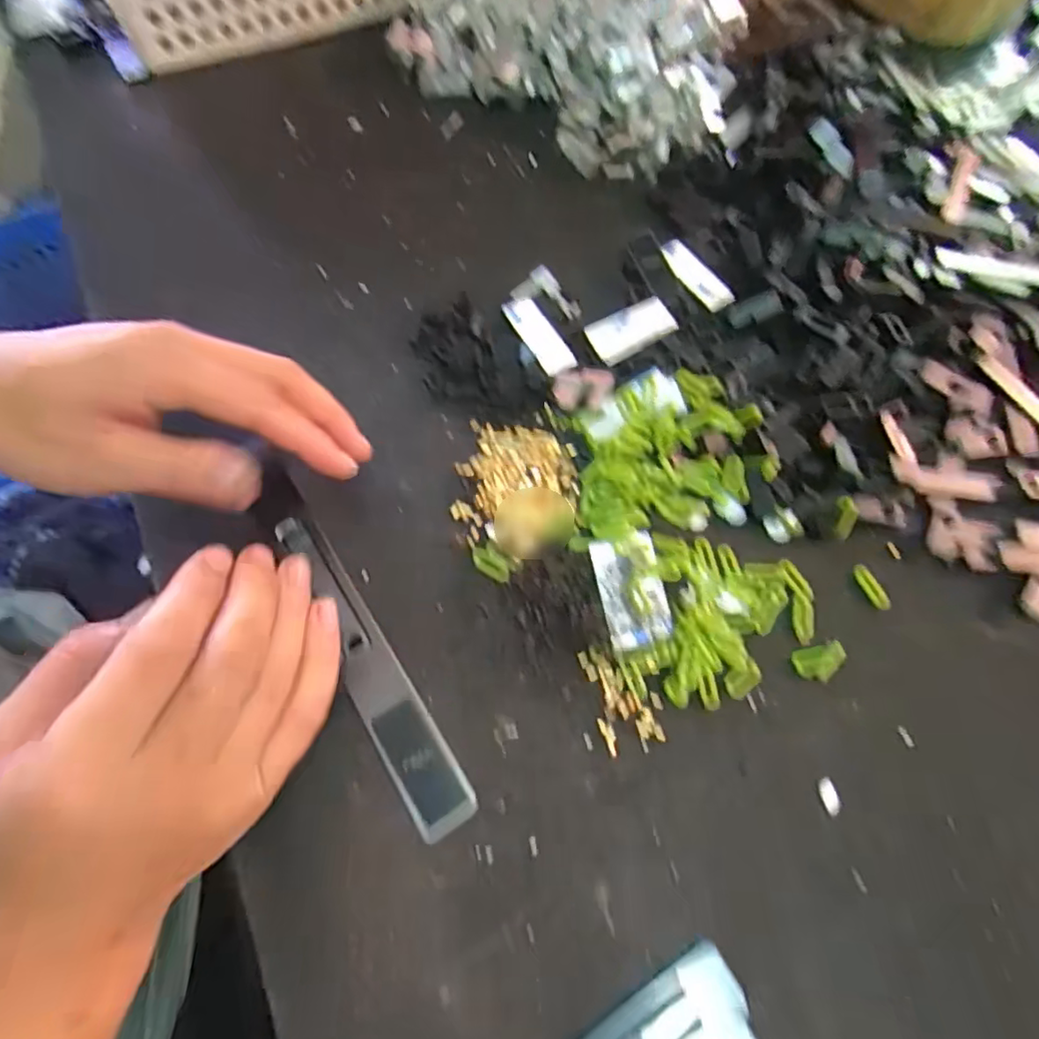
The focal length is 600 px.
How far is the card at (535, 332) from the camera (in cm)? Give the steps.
Edge pixels: (513, 300), (564, 371)
Actual span ≈ 5.1 cm
Apparent span = √((564 - 513)² + (371 - 300)²) = 87 px
Distance from the camera = focal length · actual span / apparent span = 600 · 5.1 / 87 = 35.2 cm
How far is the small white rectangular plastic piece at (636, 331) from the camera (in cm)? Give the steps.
Edge pixels: (592, 349), (669, 310)
Actual span ≈ 5.1 cm
Apparent span = √((669 - 592)² + (349 - 310)²) = 86 px
Distance from the camera = focal length · actual span / apparent span = 600 · 5.1 / 86 = 35.6 cm
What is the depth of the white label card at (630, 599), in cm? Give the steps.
Edge pixels: (618, 540), (645, 647)
Actual span ≈ 5.3 cm
Apparent span = √((645 - 618)² + (647 - 540)²) = 110 px
Distance from the camera = focal length · actual span / apparent span = 600 · 5.3 / 110 = 28.9 cm
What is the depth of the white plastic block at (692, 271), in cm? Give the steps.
Edge pixels: (662, 245), (727, 306)
Actual span ≈ 5.6 cm
Apparent span = √((727 - 662)² + (306 - 245)²) = 89 px
Distance from the camera = focal length · actual span / apparent span = 600 · 5.6 / 89 = 37.8 cm
